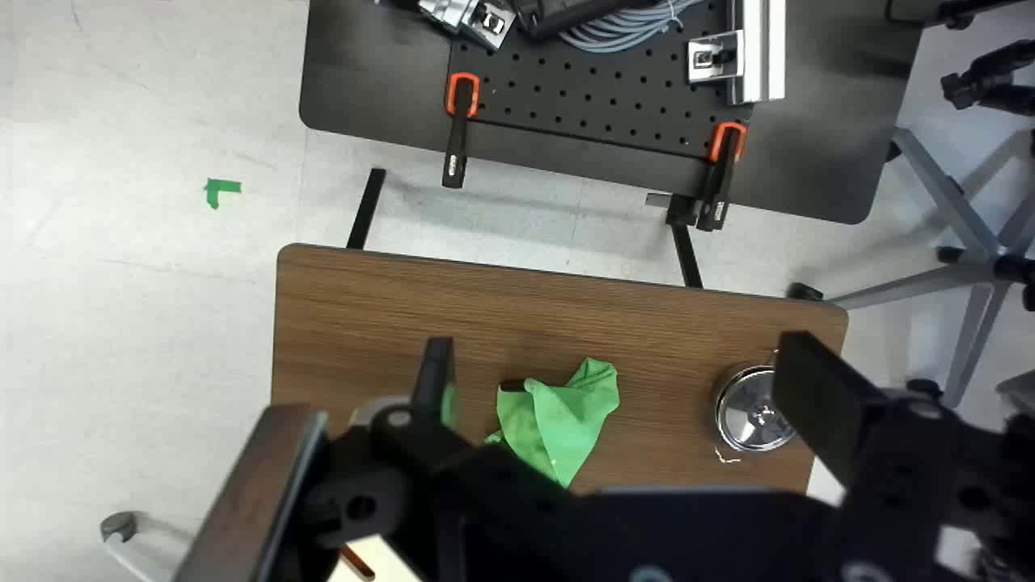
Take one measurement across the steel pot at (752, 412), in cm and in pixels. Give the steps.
Actual size ≈ 10.1 cm
Edge pixels: (735, 372), (763, 452)
Apparent size = √((763 - 735)² + (452 - 372)²) = 85 px
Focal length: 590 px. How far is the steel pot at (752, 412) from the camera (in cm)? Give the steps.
Distance from the camera = focal length · actual size / apparent size = 590 · 10.1 / 85 = 70.1 cm
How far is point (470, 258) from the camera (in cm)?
139.7
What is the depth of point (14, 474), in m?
1.458
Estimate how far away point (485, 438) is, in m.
0.678
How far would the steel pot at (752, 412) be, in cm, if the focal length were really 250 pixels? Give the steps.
Distance from the camera = focal length · actual size / apparent size = 250 · 10.1 / 85 = 29.7 cm
